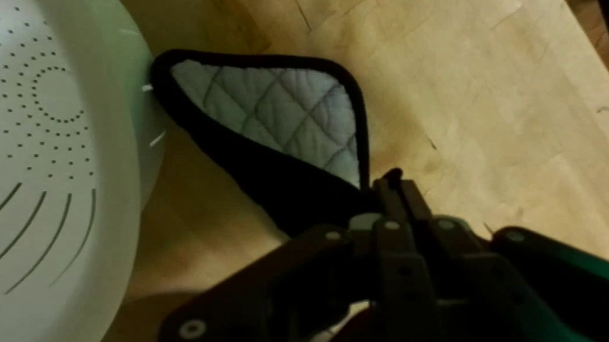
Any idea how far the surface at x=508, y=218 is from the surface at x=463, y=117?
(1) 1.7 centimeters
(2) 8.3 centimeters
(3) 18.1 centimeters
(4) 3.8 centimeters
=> 2
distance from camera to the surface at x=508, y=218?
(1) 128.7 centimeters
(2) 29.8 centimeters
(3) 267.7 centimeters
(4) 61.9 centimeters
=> 2
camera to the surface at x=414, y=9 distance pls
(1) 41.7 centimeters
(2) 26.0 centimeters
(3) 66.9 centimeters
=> 2
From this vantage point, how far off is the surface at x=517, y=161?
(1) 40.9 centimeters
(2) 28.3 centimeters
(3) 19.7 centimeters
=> 2
